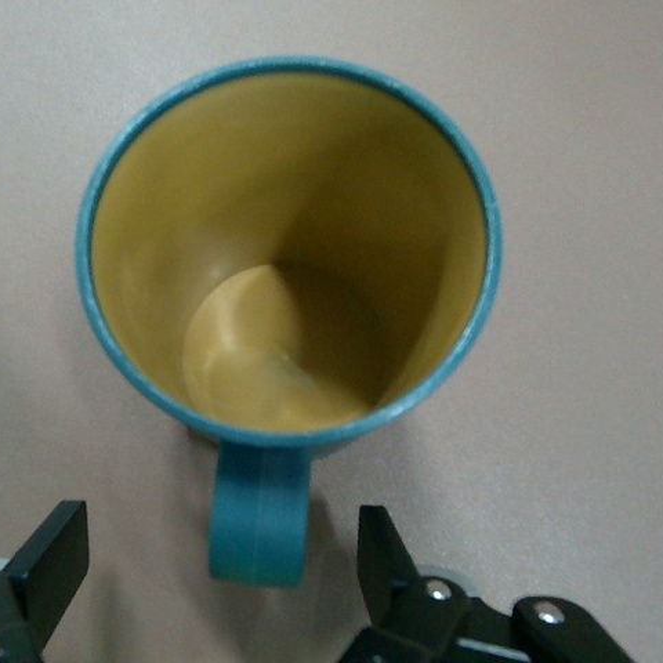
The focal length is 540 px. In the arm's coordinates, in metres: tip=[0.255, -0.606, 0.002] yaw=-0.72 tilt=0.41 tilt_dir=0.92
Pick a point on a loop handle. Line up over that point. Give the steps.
Loop handle: pixel (257, 518)
Spot straight below the gripper: (223, 539)
Gap right in the picture ~ 0.014 m
Gap up in the picture ~ 0.007 m
Picture right, in the arm's axes = (cos(yaw), sin(yaw)) = (cos(-0.72), sin(-0.72)) = (0.752, -0.659)
Picture up, in the arm's axes = (-sin(yaw), cos(yaw)) = (0.659, 0.752)
Move = gap right * picture right + gap up * picture up = 0.014 * (0.752, -0.659) + 0.007 * (0.659, 0.752) = (0.015, -0.004) m
New position = tip + move = (0.255, -0.606) + (0.015, -0.004) = (0.270, -0.610) m
Length of the move = sqrt(0.015**2 + (-0.004)**2) = 0.016 m
Lined up before the move (within 0.02 m)? 0.016 < 0.02, so yes
